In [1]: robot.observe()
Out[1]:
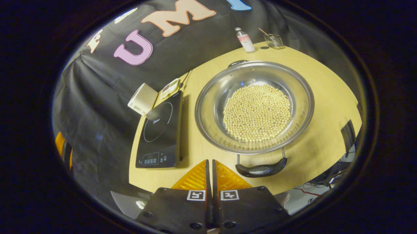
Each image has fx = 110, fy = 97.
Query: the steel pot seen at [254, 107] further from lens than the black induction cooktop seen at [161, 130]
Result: No
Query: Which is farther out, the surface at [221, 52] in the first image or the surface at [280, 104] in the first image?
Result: The surface at [221, 52] in the first image
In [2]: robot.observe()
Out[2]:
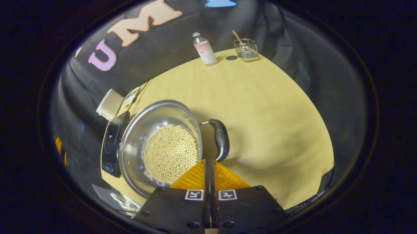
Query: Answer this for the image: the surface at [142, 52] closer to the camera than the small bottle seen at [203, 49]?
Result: No
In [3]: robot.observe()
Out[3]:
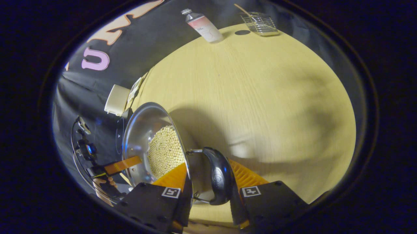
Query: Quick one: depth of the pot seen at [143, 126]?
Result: Approximately 9.6 inches
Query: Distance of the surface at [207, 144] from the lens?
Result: Approximately 7.2 inches
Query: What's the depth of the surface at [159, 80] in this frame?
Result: Approximately 14.4 inches
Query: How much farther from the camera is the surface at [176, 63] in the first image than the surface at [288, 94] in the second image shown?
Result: 14.9 inches
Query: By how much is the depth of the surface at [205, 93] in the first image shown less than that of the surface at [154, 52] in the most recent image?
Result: 3.3 inches
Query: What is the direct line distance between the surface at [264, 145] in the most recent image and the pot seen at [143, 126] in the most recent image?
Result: Approximately 11.1 inches
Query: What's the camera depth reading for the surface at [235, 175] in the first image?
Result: Approximately 3.9 inches
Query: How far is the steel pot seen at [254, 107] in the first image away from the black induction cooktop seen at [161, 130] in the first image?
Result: Approximately 12.8 inches
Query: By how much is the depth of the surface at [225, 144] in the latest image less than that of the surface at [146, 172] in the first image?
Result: 8.1 inches
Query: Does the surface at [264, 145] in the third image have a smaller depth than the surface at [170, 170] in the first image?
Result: Yes
